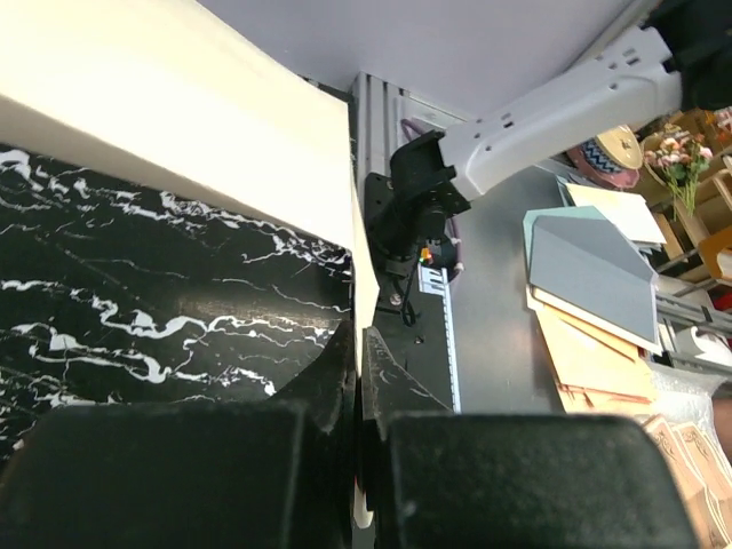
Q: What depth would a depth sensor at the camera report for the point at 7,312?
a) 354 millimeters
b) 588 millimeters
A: a) 354 millimeters
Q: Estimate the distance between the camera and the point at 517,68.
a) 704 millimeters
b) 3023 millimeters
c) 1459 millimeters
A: a) 704 millimeters
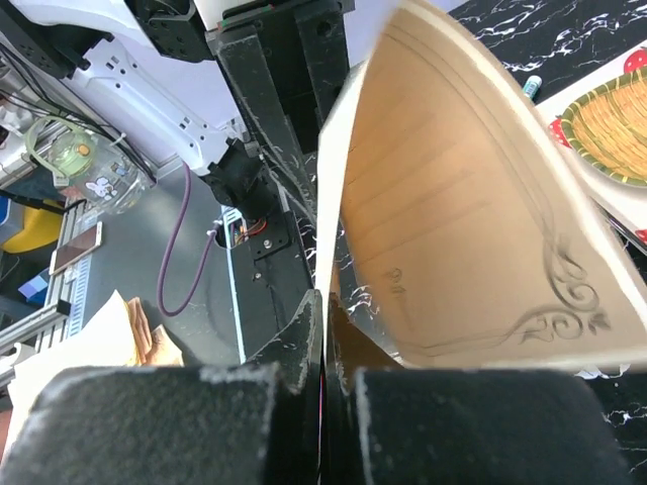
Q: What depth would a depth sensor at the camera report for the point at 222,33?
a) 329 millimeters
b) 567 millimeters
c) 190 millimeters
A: c) 190 millimeters
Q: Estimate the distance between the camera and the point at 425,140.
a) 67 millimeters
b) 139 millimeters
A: b) 139 millimeters
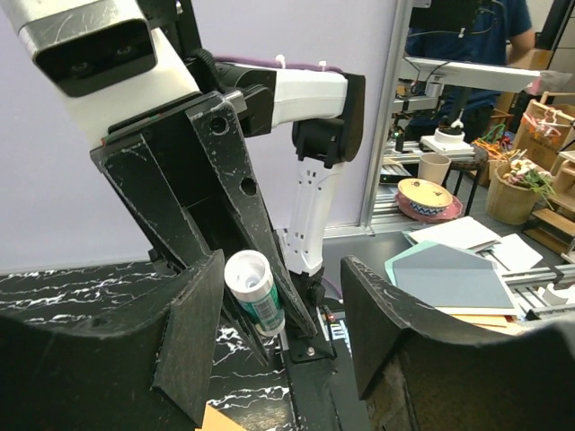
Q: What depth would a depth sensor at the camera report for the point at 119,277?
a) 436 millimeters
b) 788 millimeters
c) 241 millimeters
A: b) 788 millimeters
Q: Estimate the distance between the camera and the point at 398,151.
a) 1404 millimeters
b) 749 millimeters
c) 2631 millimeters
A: a) 1404 millimeters
